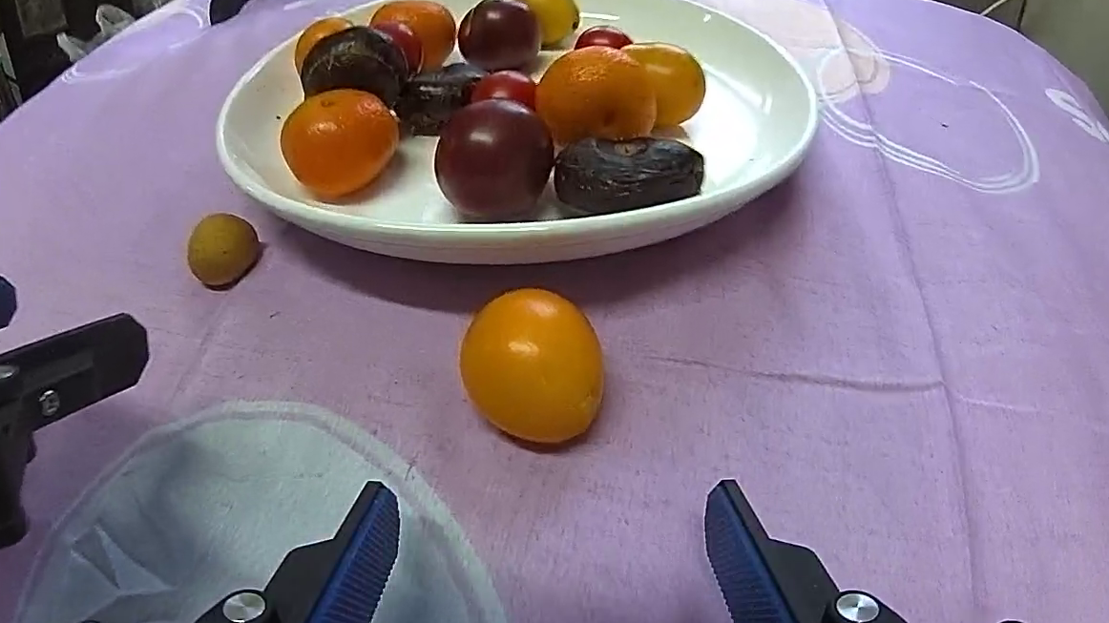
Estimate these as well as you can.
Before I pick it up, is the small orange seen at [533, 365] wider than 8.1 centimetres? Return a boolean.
False
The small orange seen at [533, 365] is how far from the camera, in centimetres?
Close to 13.6 centimetres.
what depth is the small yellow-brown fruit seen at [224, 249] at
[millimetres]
I'd estimate 179 millimetres.
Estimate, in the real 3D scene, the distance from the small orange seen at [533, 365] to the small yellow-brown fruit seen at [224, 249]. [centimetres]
Just about 12.3 centimetres.
